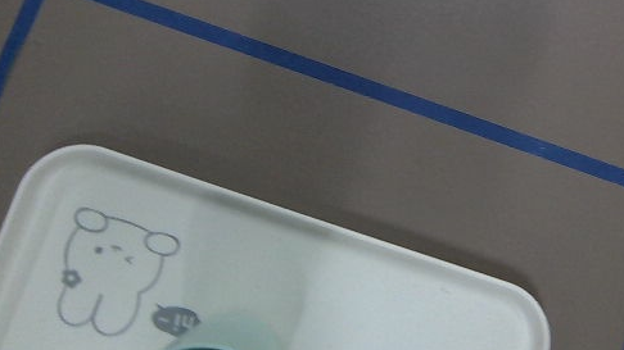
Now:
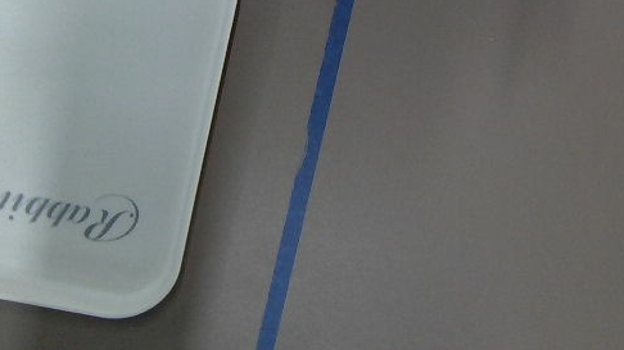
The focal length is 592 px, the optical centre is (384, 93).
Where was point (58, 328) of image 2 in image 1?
out of view
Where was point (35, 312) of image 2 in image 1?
out of view
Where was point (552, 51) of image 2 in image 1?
out of view
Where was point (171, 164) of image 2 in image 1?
out of view
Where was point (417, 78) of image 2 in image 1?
out of view
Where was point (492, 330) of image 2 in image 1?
out of view
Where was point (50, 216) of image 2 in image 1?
out of view
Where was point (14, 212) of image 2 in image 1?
out of view
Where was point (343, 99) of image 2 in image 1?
out of view
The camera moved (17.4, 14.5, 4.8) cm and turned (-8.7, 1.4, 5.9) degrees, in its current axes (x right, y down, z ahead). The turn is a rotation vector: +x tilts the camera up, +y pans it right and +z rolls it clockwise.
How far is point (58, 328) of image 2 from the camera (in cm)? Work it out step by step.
In image 1: out of view, so can't triangulate
Estimated depth ≈ 32.9 cm
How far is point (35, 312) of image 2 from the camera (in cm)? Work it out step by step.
In image 1: out of view, so can't triangulate
Estimated depth ≈ 32.8 cm
